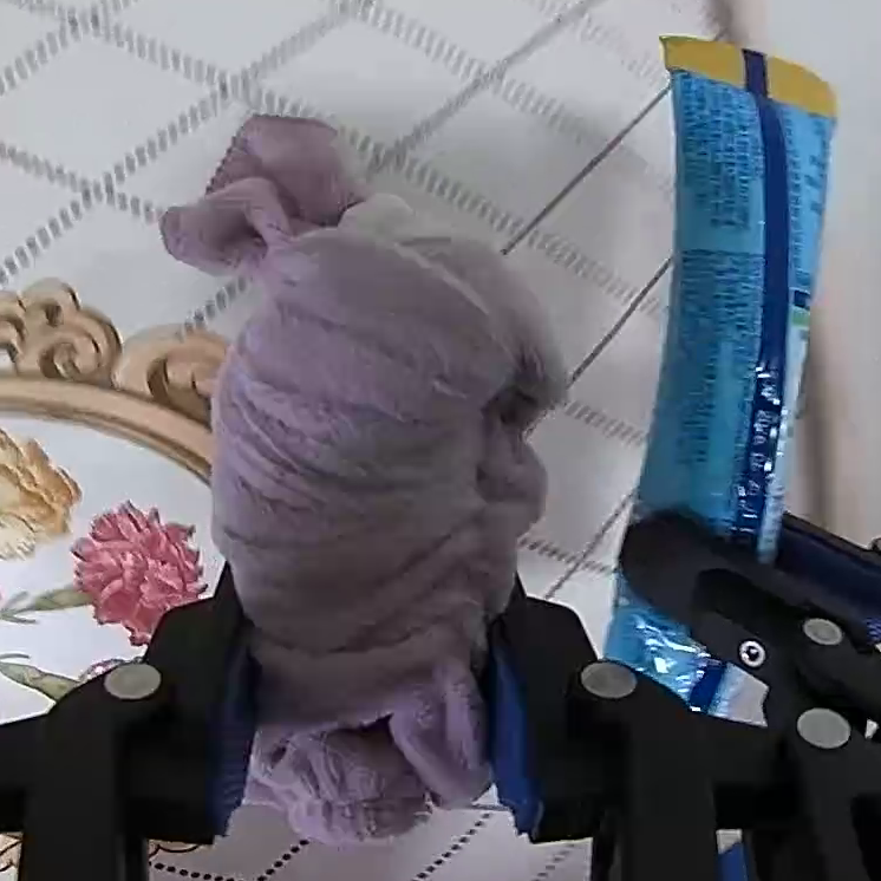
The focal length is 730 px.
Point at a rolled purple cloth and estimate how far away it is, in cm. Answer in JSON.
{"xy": [369, 437], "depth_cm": 9.9}
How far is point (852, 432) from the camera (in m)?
0.332
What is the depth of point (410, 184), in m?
0.258
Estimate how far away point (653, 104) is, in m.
0.299
